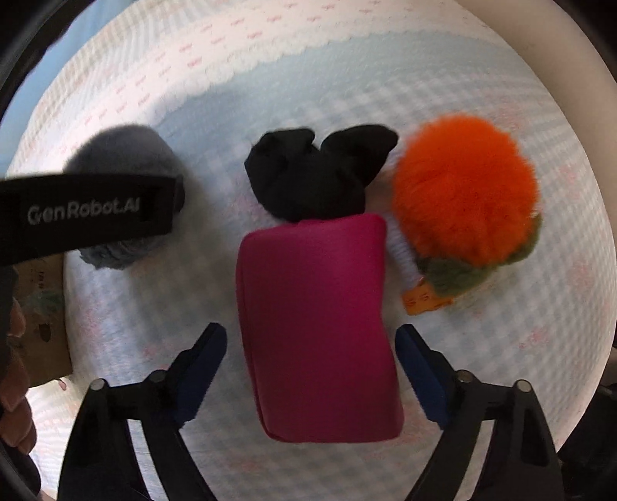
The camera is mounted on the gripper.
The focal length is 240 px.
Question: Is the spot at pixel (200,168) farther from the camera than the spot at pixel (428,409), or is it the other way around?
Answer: the spot at pixel (200,168)

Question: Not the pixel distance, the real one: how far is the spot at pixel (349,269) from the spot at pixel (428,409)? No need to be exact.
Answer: 6 centimetres

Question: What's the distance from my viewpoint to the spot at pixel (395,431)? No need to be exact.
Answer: 7 centimetres

